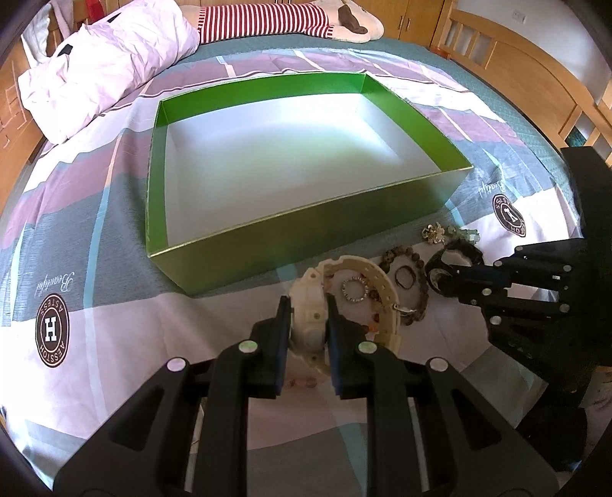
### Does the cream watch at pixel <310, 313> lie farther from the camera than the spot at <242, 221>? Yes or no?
No.

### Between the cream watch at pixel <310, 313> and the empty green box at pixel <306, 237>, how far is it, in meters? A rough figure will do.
Somewhere around 0.07 m.

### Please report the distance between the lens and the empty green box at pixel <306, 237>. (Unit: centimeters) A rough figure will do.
Roughly 16 cm.

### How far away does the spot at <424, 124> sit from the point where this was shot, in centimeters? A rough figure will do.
22 cm or so.

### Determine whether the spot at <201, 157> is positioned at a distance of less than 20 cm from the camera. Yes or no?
No.

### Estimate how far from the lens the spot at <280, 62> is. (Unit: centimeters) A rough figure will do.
I'd estimate 43 cm.

